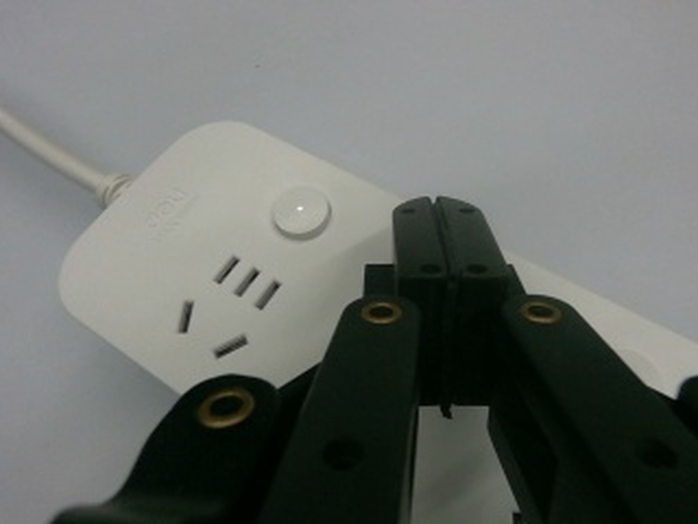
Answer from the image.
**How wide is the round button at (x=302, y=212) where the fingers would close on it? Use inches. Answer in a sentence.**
A gripper closing on the round button at (x=302, y=212) needs an opening of about 0.6 in.

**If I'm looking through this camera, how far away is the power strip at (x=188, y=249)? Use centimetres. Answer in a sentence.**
In camera coordinates, the power strip at (x=188, y=249) has a depth of 11.5 cm.

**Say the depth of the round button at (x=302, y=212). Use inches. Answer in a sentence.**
From the viewpoint of this photo, the round button at (x=302, y=212) is 4.6 in away.

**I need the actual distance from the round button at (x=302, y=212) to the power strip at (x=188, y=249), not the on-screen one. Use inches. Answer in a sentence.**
A string stretched from the round button at (x=302, y=212) to the power strip at (x=188, y=249) would measure 1.1 in.

